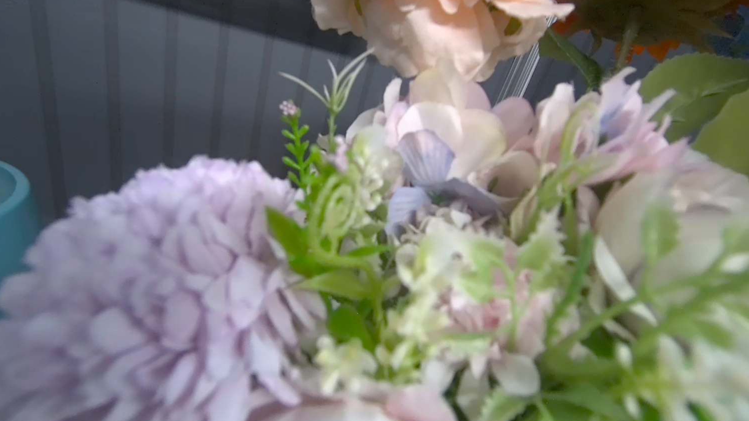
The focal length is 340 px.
If this image were projected onto a see-through screen, is the big leaf seen at column 706, row 78 on the right or left for viewers on the projector's side?
[A] left
[B] right
Answer: [B] right
Were the photo reflected across its horizontal midline, where would the big leaf seen at column 706, row 78 end up, left or right?
[A] right
[B] left
Answer: [A] right
